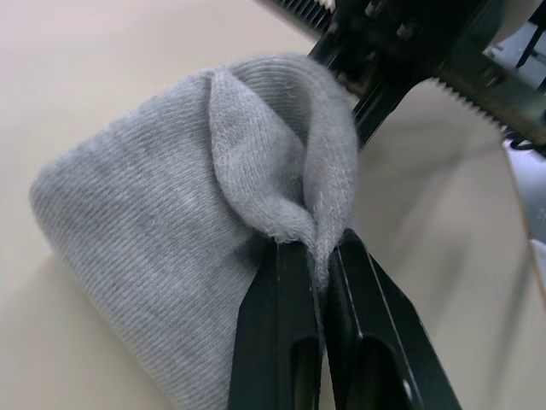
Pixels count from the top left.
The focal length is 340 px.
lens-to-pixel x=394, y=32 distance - 9.5 cm
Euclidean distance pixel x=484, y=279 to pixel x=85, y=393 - 13.5 cm
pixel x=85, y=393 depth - 7.3 cm
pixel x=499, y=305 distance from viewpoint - 12.3 cm
